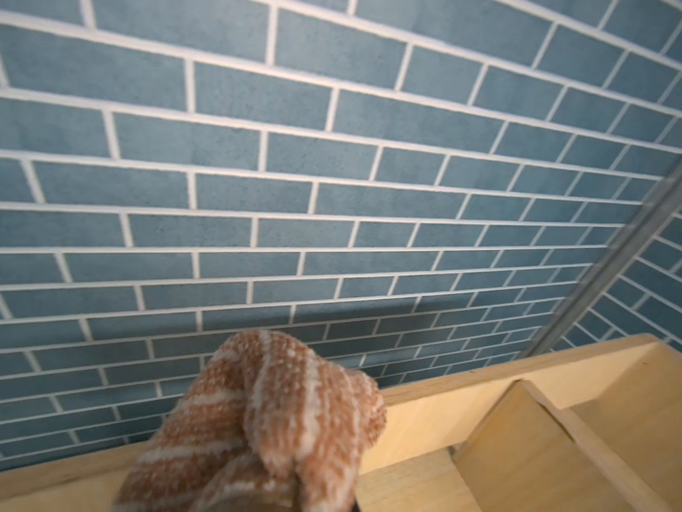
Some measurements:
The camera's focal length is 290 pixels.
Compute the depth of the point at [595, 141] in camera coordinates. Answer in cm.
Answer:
43.5 centimeters
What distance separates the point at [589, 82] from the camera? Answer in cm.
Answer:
37.4 centimeters
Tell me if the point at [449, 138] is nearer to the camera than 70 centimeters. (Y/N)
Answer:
Y
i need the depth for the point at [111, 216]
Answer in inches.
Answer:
9.8 inches
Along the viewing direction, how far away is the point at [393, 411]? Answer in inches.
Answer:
6.9 inches
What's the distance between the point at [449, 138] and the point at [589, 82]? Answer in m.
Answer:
0.178 meters
